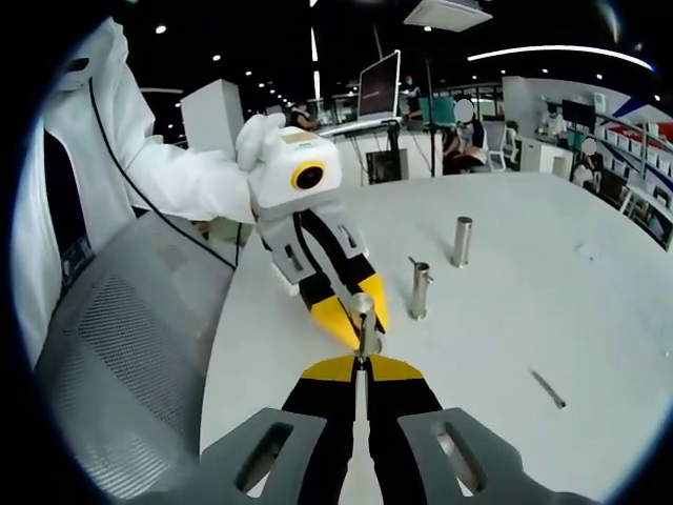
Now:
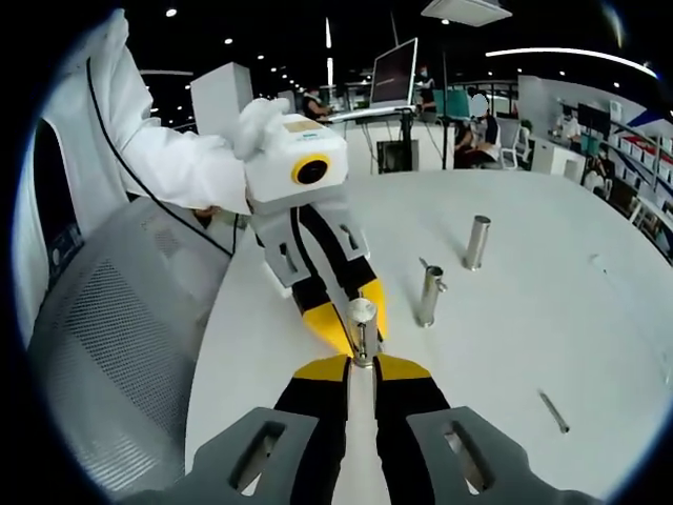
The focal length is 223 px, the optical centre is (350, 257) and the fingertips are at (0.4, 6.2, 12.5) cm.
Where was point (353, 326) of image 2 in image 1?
[357, 316]
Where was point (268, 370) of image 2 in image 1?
[277, 369]
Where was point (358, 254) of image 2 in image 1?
[356, 252]
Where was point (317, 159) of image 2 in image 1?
[313, 165]
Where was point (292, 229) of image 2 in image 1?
[296, 232]
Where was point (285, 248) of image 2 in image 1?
[290, 249]
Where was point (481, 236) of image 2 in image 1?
[465, 235]
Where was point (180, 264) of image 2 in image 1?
[187, 277]
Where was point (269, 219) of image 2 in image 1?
[273, 224]
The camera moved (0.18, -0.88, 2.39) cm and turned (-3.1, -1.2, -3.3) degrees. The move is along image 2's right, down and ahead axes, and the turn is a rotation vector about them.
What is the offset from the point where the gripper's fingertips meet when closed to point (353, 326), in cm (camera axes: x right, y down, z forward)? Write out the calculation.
In image 1: (357, 316)
Lens distortion: small
With the camera's turn undone = (357, 316) rotated by (3.1, 1.2, 3.3) degrees = (359, 304)
Disparity in y = 304 - 326 = -22 px
Pixels from centre = 304 - 257 = 47 px
Depth = (focal length · move down - pixels from centre · move ahead) / disparity = (223 · (-0.88) - 47 · 2.39) / (-22) = (-196.24 - 112.33) / (-22) = -308.57 / (-22) = 14.0 cm
Right of the camera ≈ 0.2 cm
Down from the camera ≈ 4.5 cm
Offset = (right, down, depth) - fingertips = (0.2, 4.5, 14.0) - (0.4, 6.2, 12.5) = (-0.2, -1.7, 1.5) cm
Between the fingers? maybe
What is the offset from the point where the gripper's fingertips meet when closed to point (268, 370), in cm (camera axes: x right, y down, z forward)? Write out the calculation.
In image 1: (277, 369)
Lens distortion: too large to triangulate
Estimated depth ≈ 16.8 cm
Right of the camera ≈ -7.2 cm
Down from the camera ≈ 10.0 cm
Offset = (right, down, depth) - fingertips = (-7.2, 10.0, 16.8) - (0.4, 6.2, 12.5) = (-7.6, 3.8, 4.3) cm
Between the fingers? no
